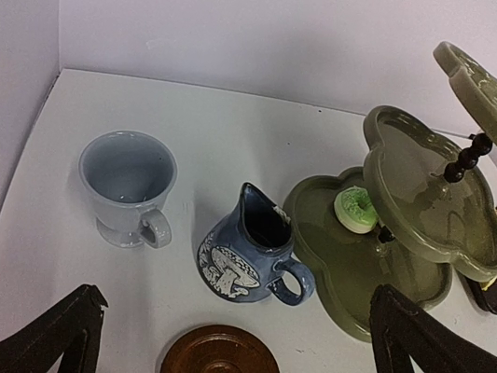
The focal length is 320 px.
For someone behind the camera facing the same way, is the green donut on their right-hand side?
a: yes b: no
a: yes

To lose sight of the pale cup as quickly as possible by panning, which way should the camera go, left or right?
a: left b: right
b: right

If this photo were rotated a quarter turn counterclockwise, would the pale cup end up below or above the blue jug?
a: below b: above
a: below

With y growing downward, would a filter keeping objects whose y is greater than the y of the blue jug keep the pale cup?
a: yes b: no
b: no

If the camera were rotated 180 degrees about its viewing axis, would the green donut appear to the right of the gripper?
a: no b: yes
a: no

